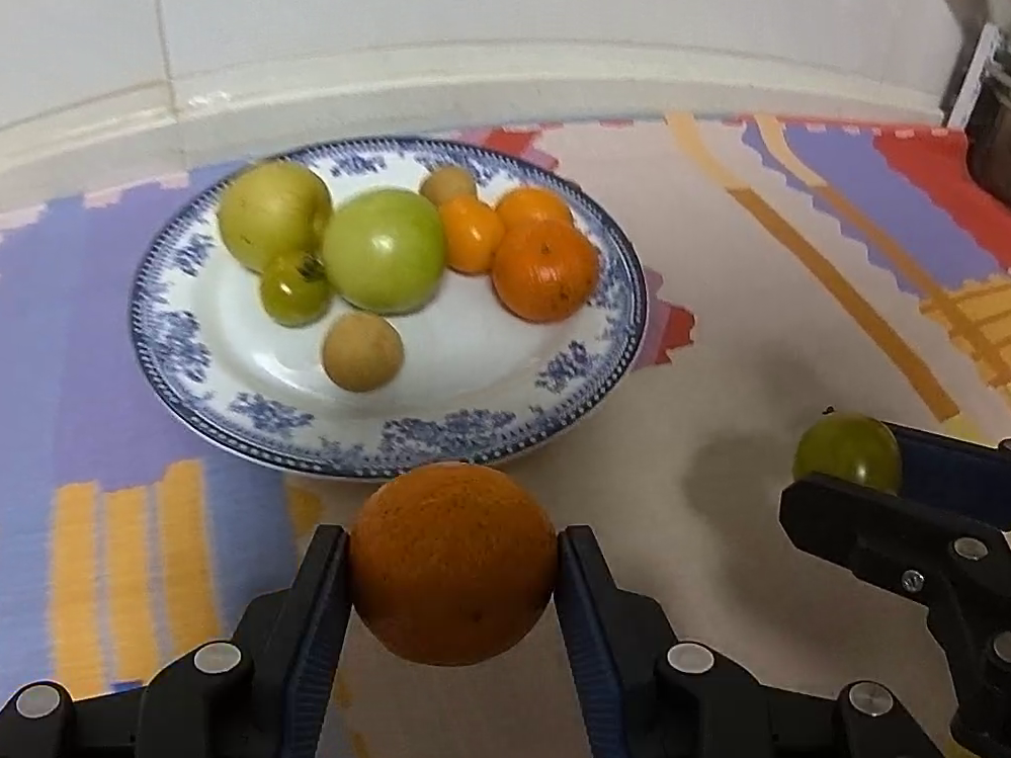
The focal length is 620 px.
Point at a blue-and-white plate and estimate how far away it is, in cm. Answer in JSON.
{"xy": [485, 388], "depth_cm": 22.1}
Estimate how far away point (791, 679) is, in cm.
15.5
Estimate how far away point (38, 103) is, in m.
0.26
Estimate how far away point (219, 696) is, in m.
0.07
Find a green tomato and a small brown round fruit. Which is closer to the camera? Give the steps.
Green tomato: at (850, 447), depth: about 12.1 cm
Small brown round fruit: at (360, 356), depth: about 20.8 cm
Comparison: 12.1 < 20.8
Closer to the camera: green tomato
